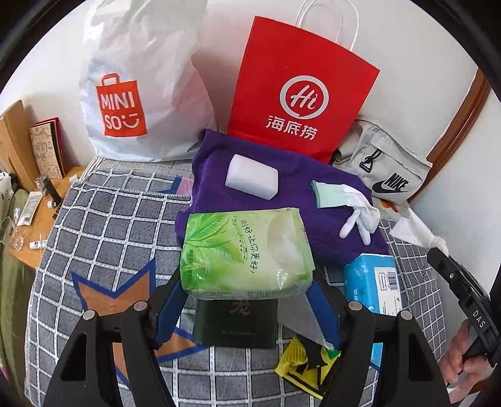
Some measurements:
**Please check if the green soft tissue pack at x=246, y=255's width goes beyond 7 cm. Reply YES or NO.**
NO

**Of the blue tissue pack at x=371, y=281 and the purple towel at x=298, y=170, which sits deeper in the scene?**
purple towel

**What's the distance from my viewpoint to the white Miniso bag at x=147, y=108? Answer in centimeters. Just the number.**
19.7

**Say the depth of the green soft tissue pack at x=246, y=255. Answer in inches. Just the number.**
4.2

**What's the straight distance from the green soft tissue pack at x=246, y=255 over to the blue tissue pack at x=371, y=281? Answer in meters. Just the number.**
0.220

